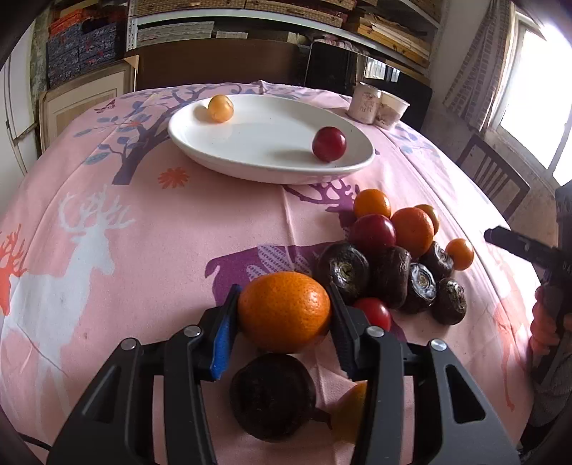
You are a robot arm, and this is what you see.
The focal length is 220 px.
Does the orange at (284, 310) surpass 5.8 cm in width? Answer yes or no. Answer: no
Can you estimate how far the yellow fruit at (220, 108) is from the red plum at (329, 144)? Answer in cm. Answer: 15.7 cm
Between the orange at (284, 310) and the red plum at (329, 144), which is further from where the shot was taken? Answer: the red plum
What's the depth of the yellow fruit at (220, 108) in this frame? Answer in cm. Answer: 25.6 cm
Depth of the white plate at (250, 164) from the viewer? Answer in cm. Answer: 16.0 cm
